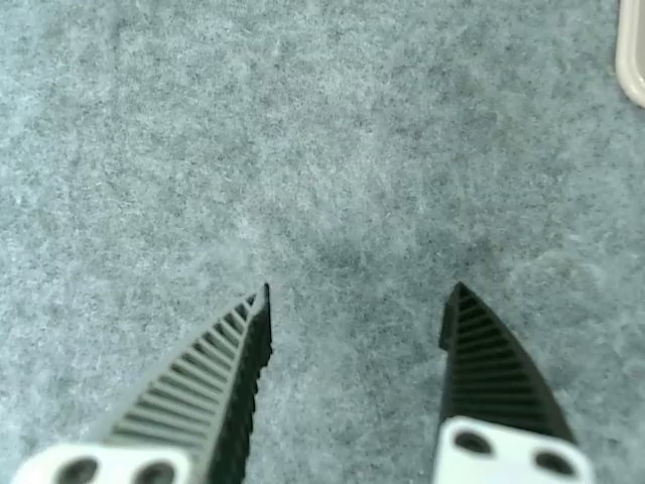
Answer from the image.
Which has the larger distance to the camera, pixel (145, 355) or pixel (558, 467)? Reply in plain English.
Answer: That would be pixel (145, 355).
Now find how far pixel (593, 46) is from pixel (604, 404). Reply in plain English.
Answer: roughly 0.123 m
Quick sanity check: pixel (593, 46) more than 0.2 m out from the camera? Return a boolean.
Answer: false
